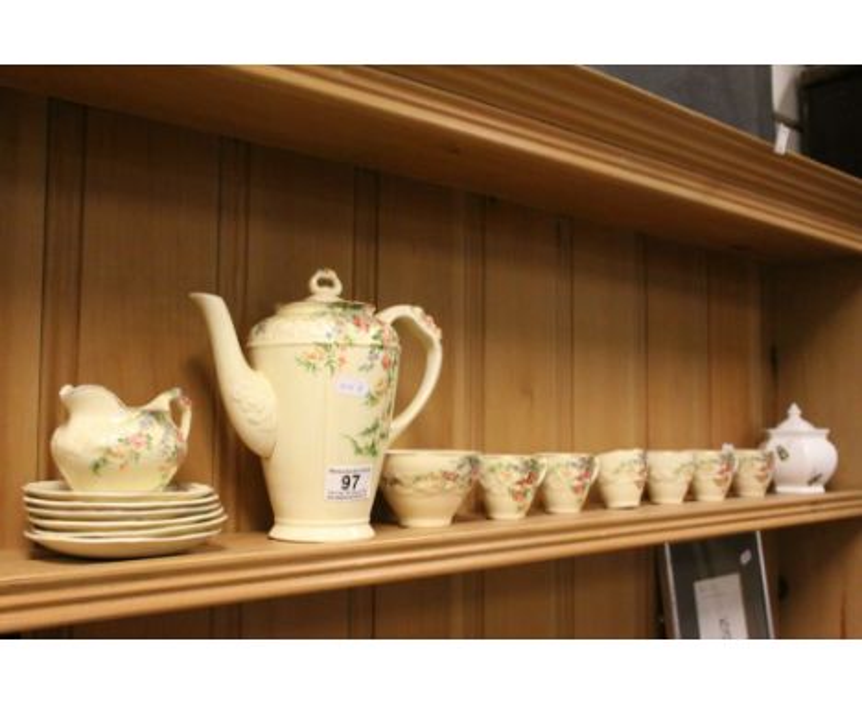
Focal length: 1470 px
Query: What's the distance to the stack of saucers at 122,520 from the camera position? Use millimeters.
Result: 1053 millimeters
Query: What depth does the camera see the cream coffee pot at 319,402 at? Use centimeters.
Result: 118.7 centimeters
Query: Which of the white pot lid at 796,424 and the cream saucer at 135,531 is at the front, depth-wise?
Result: the cream saucer
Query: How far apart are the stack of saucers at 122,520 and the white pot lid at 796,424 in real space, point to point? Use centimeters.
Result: 96.3 centimeters
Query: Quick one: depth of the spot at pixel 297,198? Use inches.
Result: 52.7 inches
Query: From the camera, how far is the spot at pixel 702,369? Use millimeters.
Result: 1798 millimeters
